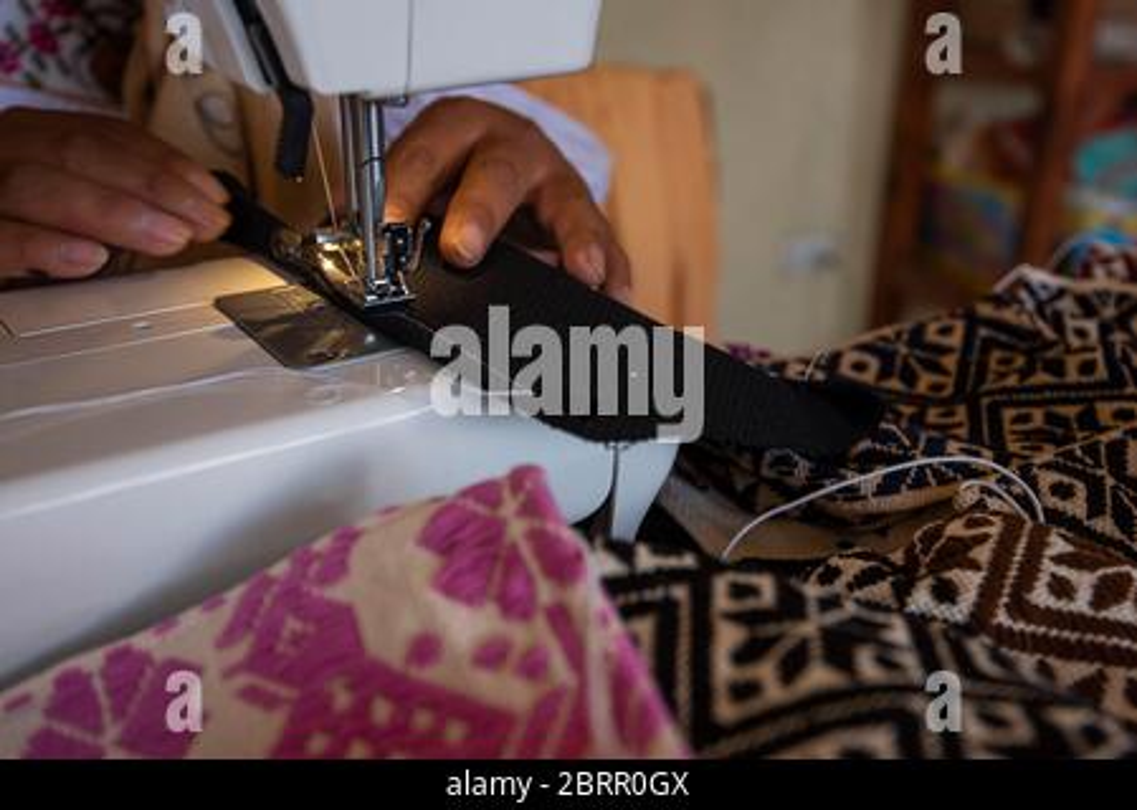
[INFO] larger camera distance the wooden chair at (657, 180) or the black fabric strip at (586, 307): wooden chair
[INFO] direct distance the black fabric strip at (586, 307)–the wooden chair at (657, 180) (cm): 58.2
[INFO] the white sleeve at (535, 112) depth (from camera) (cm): 86.7
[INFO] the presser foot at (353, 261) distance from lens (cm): 62.7
